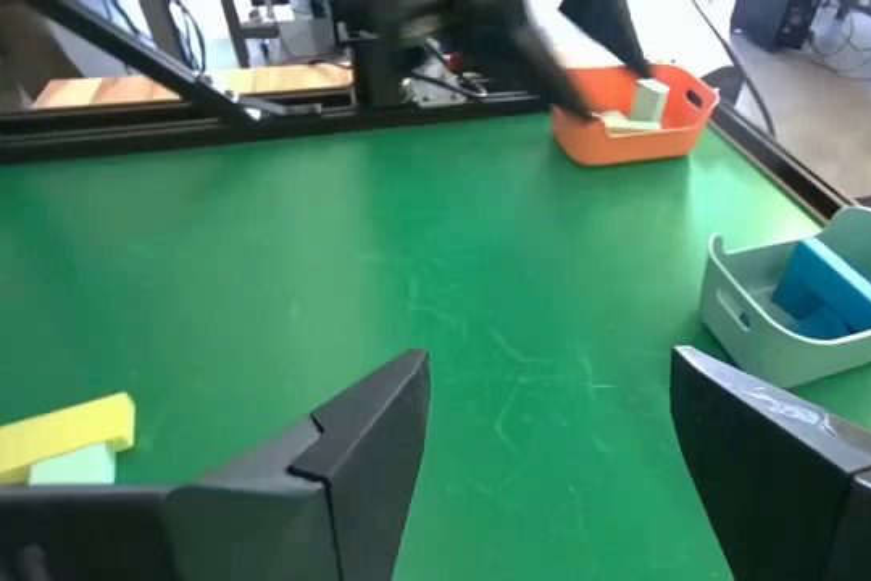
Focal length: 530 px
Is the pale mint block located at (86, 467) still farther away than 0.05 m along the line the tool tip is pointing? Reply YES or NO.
YES.
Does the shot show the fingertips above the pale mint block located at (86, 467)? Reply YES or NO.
YES.
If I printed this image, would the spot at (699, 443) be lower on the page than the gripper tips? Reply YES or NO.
YES.
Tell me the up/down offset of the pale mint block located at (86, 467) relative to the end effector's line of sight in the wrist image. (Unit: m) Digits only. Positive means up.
-0.122
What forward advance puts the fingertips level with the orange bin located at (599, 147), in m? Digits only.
0.405
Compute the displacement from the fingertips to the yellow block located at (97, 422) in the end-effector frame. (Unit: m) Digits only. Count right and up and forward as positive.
-0.233, -0.111, 0.139
